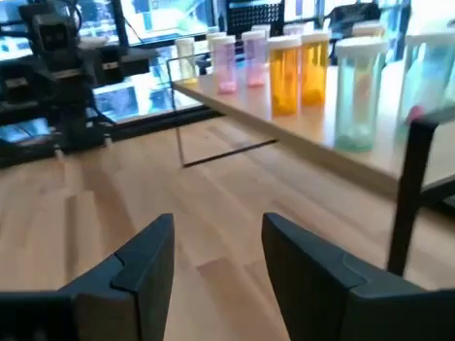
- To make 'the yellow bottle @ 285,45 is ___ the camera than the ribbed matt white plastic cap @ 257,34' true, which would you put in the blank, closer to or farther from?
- closer to
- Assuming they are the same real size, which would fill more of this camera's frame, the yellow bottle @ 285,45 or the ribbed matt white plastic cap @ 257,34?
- the yellow bottle
